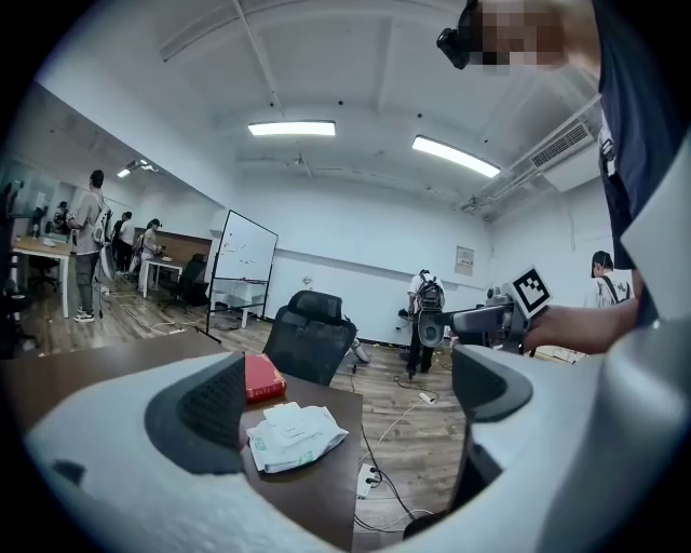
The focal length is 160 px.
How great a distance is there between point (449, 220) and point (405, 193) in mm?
1090

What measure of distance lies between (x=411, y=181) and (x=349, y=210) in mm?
1292

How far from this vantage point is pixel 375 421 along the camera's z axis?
3.618 feet

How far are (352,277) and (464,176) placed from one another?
9.183ft

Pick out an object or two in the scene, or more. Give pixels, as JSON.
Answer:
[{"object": "pack", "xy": [292, 434]}]

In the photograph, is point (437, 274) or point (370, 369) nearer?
point (370, 369)

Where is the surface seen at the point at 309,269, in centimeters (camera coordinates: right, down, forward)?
(-80.8, -7.8, 312.6)

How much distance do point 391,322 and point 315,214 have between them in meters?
2.594

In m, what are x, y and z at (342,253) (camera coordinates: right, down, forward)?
(-0.149, -0.382, 3.054)

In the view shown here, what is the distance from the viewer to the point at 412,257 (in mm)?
3015

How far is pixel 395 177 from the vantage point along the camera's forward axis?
2650 mm

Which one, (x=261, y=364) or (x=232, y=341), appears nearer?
(x=261, y=364)

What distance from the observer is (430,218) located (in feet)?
9.975

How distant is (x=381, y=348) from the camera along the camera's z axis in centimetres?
289.2

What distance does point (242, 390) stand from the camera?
8.6 cm

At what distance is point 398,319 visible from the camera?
3.047 metres

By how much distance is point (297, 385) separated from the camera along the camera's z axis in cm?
47.2

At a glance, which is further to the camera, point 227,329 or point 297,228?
point 297,228
